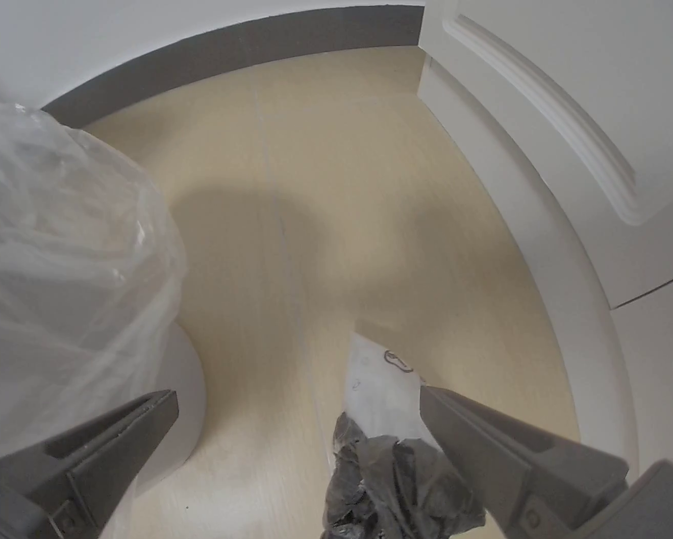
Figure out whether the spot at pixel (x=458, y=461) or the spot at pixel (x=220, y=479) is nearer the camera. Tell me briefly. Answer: The spot at pixel (x=458, y=461) is in front.
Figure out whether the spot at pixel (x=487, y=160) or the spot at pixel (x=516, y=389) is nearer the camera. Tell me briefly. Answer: The spot at pixel (x=516, y=389) is in front.
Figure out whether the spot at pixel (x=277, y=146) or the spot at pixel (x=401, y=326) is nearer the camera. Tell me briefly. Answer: The spot at pixel (x=401, y=326) is in front.
